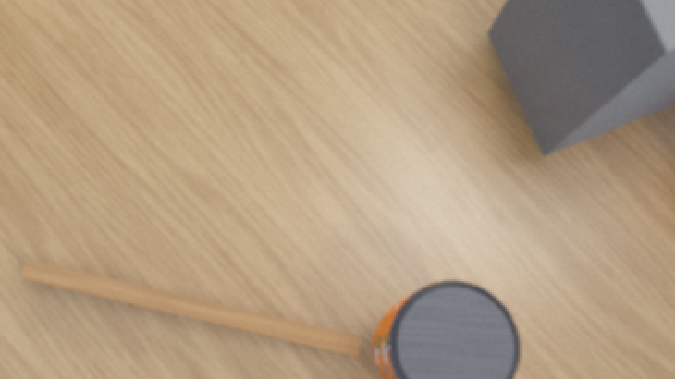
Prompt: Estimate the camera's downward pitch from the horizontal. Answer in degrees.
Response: 81 deg

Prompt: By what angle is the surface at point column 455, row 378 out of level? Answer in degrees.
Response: 0 deg

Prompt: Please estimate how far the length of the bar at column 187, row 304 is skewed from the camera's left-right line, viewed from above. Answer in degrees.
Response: 12 deg

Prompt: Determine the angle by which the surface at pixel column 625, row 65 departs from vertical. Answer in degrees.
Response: 0 deg

